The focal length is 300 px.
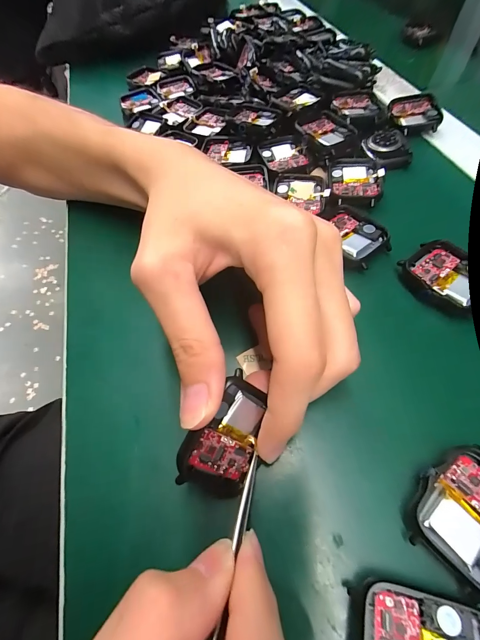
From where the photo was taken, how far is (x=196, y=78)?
11.68 inches

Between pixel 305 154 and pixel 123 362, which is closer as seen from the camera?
pixel 123 362

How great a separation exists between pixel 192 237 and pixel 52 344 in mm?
1146

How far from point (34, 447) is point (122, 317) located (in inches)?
7.73

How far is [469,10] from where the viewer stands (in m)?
0.60

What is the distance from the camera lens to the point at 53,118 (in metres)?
0.20

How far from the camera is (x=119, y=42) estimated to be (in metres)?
0.36

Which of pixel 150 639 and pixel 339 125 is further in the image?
pixel 339 125

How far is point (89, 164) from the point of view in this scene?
18.7 centimetres

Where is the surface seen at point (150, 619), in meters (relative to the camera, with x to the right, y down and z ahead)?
(-0.023, 0.078, 0.077)

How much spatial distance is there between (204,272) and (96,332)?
0.09 m

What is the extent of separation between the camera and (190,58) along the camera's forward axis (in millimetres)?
324

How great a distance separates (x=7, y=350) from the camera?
3.447ft

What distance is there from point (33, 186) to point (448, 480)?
0.32 meters

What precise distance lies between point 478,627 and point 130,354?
0.18 meters

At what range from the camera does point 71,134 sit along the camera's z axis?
18.9 cm

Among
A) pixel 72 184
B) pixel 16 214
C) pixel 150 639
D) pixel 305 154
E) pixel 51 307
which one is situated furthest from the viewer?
pixel 16 214

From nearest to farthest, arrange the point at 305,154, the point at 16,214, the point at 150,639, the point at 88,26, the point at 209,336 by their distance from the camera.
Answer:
the point at 150,639, the point at 209,336, the point at 305,154, the point at 88,26, the point at 16,214

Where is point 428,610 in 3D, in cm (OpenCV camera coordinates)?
(6.4, 9.9, 10.1)

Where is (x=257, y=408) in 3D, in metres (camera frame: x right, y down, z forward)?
(0.008, 0.039, 0.131)

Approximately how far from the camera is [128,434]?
144mm

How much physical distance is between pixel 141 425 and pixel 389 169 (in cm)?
24.8

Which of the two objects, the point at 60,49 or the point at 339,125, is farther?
the point at 60,49
